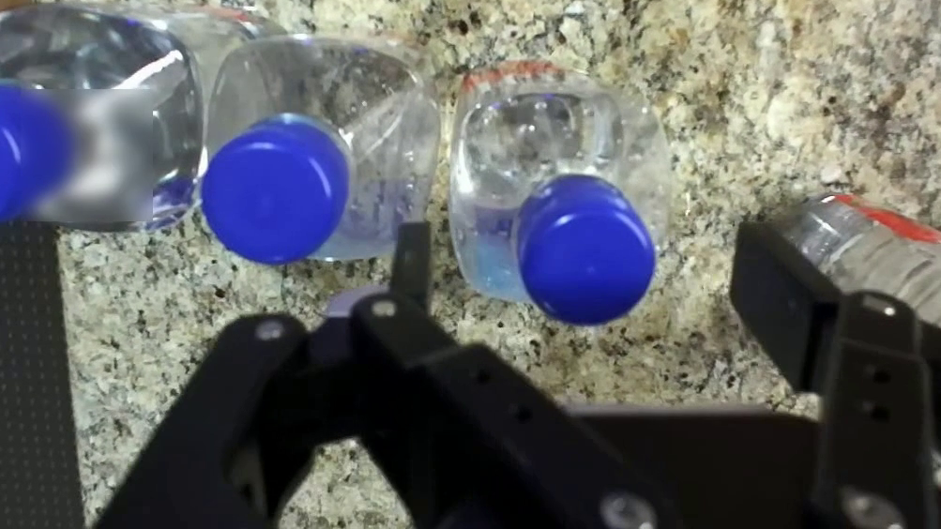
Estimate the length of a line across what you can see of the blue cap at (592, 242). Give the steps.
Physical size ~ 2.9 cm
Edges: (526, 291), (635, 212)
Size in the image = sqrt((635 - 526)**2 + (291 - 212)**2) = 135 px
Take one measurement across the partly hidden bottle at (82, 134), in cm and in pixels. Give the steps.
Physical size ~ 5.8 cm
Edges: (79, 226), (87, 4)
Size in the image = sqrt((87 - 79)**2 + (226 - 4)**2) = 222 px
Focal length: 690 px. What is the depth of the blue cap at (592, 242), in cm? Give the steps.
Depth = focal length * physical size / size in the image = 690 * 2.9 / 135 = 14.8 cm
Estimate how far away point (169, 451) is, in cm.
8.7
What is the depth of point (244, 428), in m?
0.092
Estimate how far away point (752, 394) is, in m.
0.360
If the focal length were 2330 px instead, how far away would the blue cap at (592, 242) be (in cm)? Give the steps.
Depth = focal length * physical size / size in the image = 2330 * 2.9 / 135 = 50.1 cm
